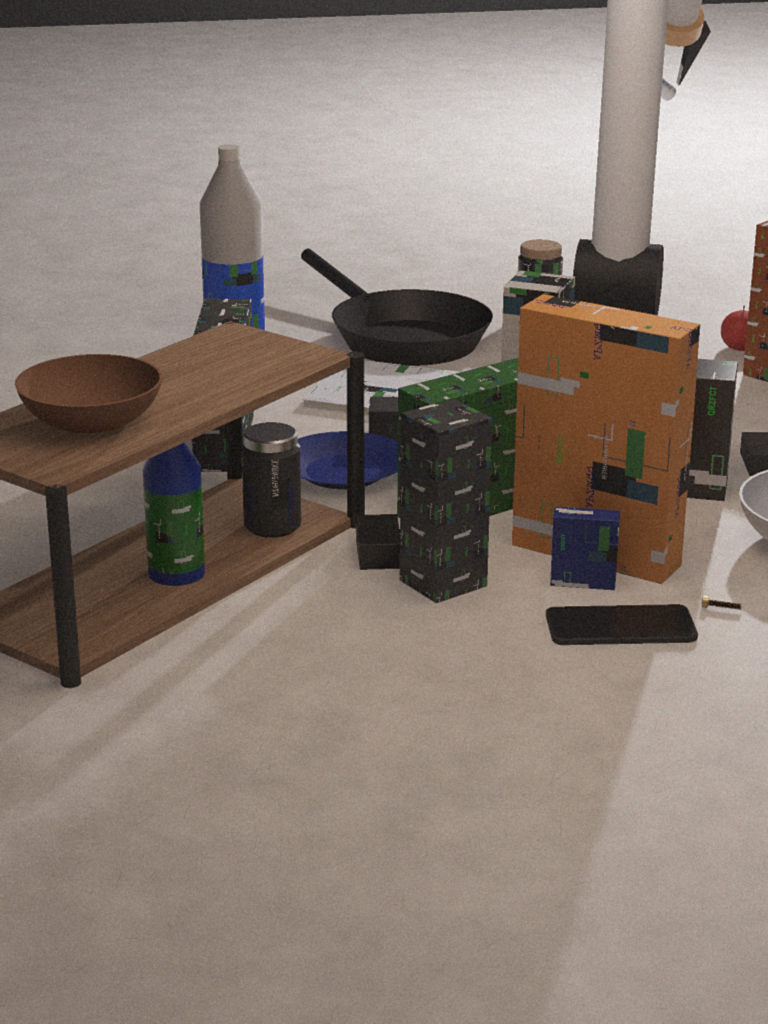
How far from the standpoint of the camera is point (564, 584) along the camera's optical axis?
207.1 cm

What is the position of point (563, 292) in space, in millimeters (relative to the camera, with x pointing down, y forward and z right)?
(-276, 2352, 226)

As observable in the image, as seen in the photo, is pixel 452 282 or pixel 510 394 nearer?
pixel 510 394

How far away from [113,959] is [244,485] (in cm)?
76.4

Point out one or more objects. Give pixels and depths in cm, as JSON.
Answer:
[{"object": "box", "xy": [445, 499], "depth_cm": 198.8}]

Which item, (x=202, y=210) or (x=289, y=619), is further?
(x=202, y=210)

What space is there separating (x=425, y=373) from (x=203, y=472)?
42.9cm

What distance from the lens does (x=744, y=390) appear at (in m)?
2.617

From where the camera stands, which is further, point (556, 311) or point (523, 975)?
point (556, 311)

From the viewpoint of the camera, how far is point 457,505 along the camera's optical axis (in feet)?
6.567

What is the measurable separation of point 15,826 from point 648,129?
132.6 cm

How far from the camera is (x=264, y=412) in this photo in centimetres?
253.7

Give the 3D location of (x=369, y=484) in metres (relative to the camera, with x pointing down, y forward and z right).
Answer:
(-0.034, 2.314, -0.018)

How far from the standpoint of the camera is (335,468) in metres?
2.357

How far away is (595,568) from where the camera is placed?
2.057m

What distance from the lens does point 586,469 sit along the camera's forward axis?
207.5 centimetres

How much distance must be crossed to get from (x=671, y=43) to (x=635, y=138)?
1.324 feet

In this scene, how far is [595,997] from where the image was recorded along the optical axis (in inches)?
56.95
